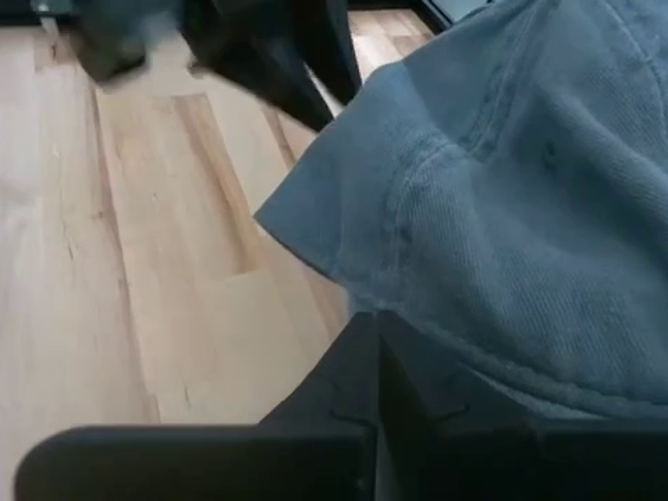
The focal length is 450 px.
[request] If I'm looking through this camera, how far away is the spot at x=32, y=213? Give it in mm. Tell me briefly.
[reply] The spot at x=32, y=213 has a depth from the camera of 312mm.
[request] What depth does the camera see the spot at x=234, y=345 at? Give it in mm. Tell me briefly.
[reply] Along the camera's viewing axis, the spot at x=234, y=345 is 277mm out.
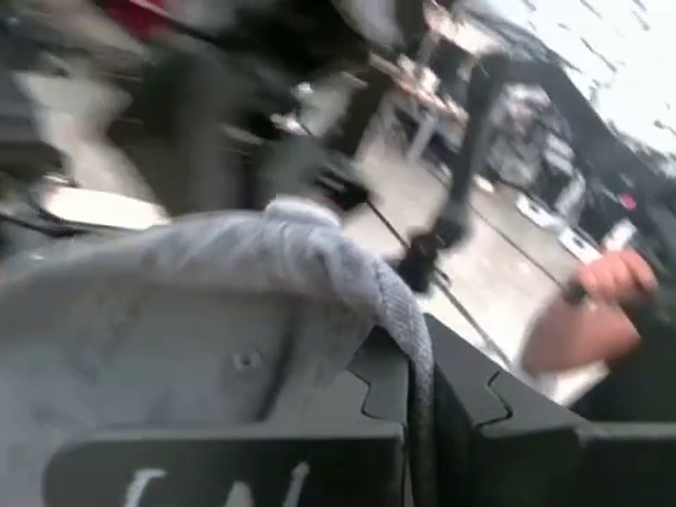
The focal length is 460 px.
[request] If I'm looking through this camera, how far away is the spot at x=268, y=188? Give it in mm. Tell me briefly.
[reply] The spot at x=268, y=188 has a depth from the camera of 190mm.
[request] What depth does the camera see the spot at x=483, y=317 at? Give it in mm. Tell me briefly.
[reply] Along the camera's viewing axis, the spot at x=483, y=317 is 2748mm out.
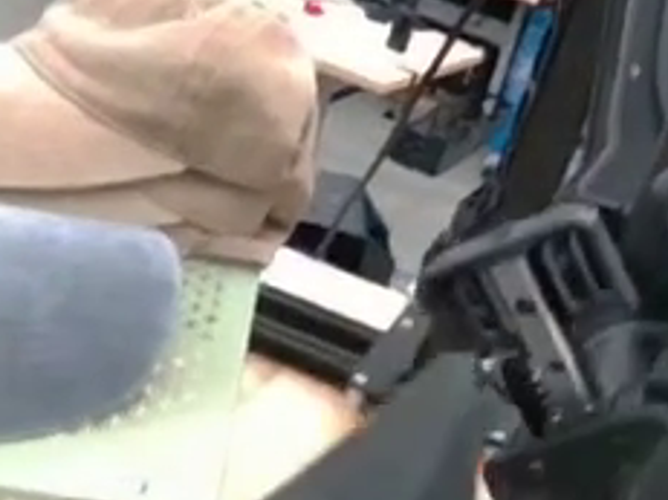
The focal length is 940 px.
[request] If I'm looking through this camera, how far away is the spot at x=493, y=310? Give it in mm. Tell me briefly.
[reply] The spot at x=493, y=310 has a depth from the camera of 265mm.
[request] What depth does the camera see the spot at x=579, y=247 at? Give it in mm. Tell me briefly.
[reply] Along the camera's viewing axis, the spot at x=579, y=247 is 252mm out.
